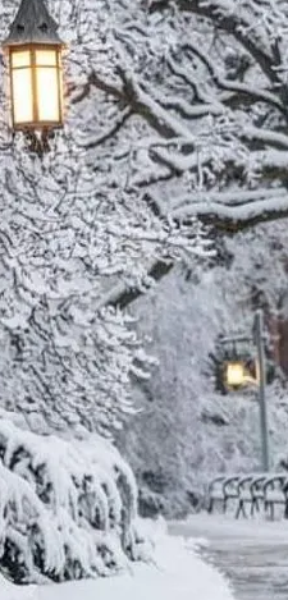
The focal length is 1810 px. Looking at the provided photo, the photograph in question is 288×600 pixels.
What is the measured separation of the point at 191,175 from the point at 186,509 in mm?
14407

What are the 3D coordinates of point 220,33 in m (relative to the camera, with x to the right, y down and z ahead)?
(1.22, -4.23, 28.85)

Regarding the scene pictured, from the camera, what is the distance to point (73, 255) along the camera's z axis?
16573mm

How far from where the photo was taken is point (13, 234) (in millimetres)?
16148

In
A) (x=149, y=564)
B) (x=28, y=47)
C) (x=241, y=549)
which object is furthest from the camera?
(x=241, y=549)

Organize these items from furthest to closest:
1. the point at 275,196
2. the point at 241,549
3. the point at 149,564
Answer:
the point at 275,196, the point at 241,549, the point at 149,564

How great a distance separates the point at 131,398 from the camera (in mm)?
34450

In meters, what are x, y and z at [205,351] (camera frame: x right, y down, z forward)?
(1.31, 1.09, 38.72)

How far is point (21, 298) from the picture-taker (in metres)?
16.4

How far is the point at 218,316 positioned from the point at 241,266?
454 centimetres

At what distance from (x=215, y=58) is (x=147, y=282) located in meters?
9.29

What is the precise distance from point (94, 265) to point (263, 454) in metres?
21.3

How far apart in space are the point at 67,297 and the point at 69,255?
85 cm

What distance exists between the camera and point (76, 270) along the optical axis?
56.2ft

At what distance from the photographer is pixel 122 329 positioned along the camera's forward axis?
18.3m

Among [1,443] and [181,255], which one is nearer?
[1,443]

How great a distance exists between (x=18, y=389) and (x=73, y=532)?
3.32 m

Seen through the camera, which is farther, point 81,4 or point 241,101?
point 241,101

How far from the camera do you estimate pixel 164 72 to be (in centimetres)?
2817

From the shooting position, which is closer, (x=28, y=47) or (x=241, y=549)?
(x=28, y=47)

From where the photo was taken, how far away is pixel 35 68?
36.3 feet

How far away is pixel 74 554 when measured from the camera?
50.0ft

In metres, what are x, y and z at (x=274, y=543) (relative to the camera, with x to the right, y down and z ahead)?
(1.80, 3.35, 24.88)
